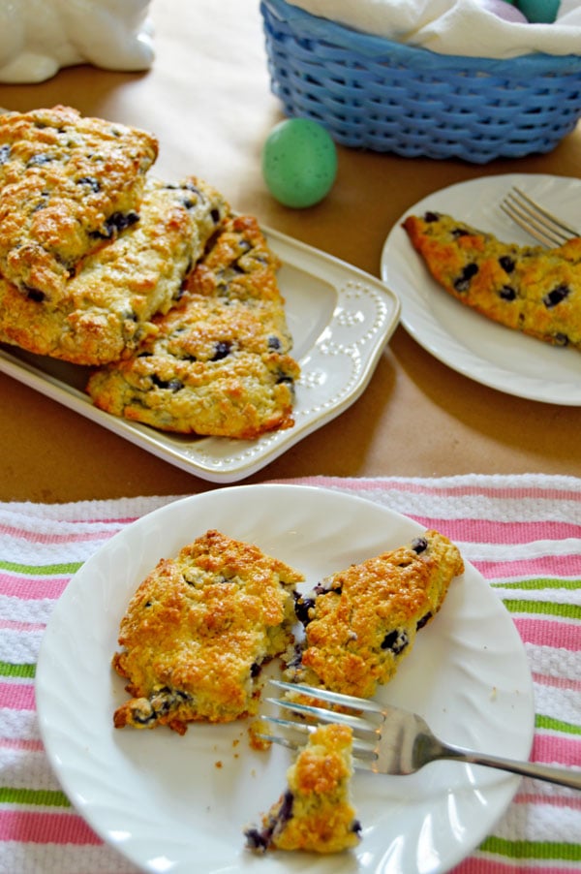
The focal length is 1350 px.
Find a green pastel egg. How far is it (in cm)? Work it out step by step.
Location: (299, 162)
Opposite edges: (298, 118), (299, 207)
Size in pixels = sqrt((299 - 298)^2 + (207 - 118)^2) = 89 px
Real size: about 5.2 cm
Distance = focal length * real size / size in pixels = 1350 * 5.2 / 89 = 78.9 cm
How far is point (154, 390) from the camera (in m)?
0.660
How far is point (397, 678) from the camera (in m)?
0.571
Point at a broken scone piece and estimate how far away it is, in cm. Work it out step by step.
Location: (203, 633)
Opposite edges: (136, 726), (261, 551)
Size in pixels = sqrt((261 - 136)^2 + (726 - 551)^2) = 215 px
Real size: about 8.9 cm
Distance = focal length * real size / size in pixels = 1350 * 8.9 / 215 = 55.9 cm
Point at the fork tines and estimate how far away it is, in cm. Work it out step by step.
Location: (324, 717)
Opposite edges: (261, 715), (380, 727)
Size in pixels = sqrt((380 - 261)^2 + (727 - 715)^2) = 120 px
Real size: about 4.7 cm
Distance = focal length * real size / size in pixels = 1350 * 4.7 / 120 = 52.9 cm
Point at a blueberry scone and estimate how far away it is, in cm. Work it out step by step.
Location: (213, 350)
Opposite edges: (161, 427), (273, 257)
Size in pixels = sqrt((273 - 161)^2 + (427 - 257)^2) = 204 px
Real size: about 10.2 cm
Distance = focal length * real size / size in pixels = 1350 * 10.2 / 204 = 67.5 cm
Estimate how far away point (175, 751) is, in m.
0.545
